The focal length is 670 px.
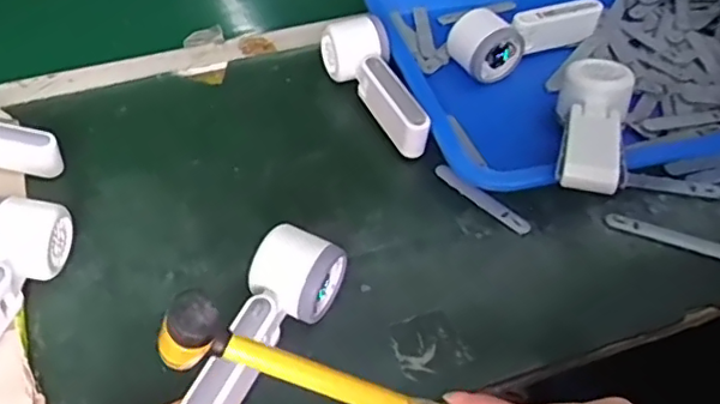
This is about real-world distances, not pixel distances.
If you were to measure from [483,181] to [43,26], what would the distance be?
4.793ft

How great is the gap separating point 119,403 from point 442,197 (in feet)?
1.032

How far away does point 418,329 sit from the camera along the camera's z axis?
1.647 ft

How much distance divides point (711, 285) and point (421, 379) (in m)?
0.249

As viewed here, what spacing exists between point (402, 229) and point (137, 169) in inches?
9.44

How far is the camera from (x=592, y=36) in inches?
29.26

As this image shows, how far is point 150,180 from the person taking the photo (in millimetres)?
573

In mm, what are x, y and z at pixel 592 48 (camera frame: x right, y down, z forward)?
(239, -162, 735)

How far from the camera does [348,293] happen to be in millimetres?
519

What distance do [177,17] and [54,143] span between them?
4.472ft

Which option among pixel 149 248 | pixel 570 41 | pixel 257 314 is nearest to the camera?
pixel 257 314

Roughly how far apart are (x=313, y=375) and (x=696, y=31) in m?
0.639

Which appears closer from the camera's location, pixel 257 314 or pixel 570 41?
pixel 257 314

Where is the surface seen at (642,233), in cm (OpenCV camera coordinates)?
(22.6, 2.4, 58.2)

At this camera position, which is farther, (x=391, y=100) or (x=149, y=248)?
(x=391, y=100)

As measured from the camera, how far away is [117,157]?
0.586 m

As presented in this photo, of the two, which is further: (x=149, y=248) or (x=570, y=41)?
(x=570, y=41)

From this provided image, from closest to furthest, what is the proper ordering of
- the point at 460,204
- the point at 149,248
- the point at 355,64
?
1. the point at 149,248
2. the point at 460,204
3. the point at 355,64

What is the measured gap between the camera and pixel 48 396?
0.436 m

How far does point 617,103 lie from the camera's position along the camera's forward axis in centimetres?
60.4

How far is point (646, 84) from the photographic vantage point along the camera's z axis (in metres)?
0.703

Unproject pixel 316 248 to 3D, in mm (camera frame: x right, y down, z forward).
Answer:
(-34, 33, 485)

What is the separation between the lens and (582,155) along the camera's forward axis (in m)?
0.551
